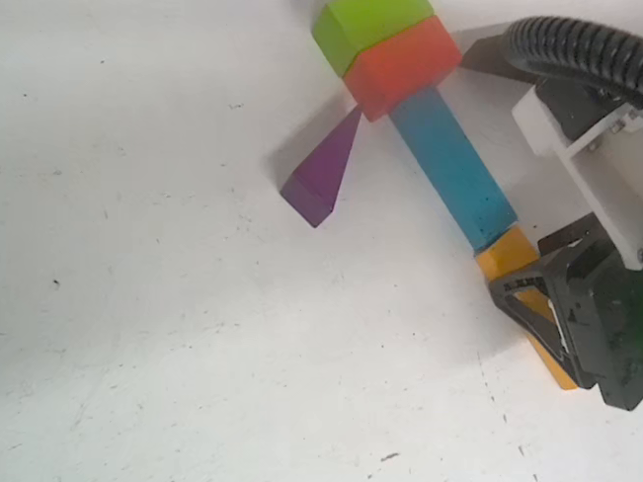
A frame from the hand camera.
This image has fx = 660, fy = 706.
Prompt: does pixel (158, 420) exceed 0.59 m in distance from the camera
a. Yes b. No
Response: b.

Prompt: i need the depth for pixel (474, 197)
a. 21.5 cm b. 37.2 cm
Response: b.

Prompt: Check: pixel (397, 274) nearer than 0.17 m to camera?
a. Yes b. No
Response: b.

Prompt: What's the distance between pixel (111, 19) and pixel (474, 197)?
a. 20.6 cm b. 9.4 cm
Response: a.

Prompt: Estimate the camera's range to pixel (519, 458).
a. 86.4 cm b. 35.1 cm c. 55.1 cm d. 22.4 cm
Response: b.

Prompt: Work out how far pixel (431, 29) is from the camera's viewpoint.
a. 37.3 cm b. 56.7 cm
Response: a.

